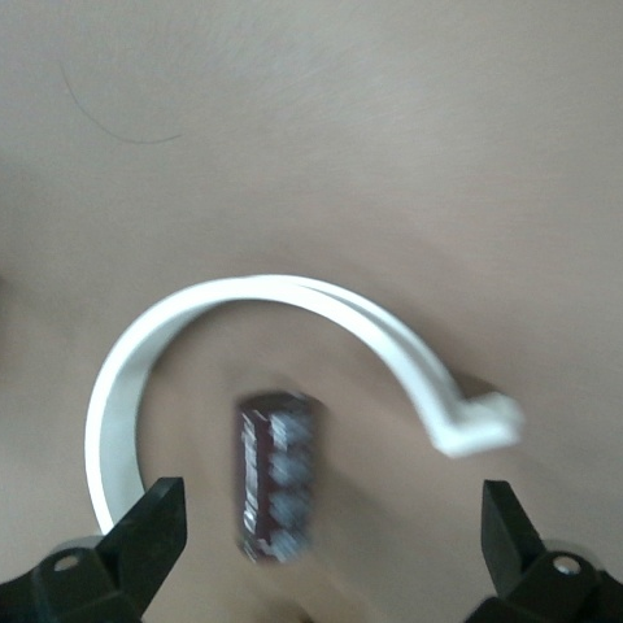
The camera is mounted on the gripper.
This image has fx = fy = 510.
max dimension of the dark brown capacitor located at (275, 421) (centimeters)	6.8
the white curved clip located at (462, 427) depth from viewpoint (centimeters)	18.0
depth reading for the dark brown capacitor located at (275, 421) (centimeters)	19.7
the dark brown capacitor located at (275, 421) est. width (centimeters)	3.2
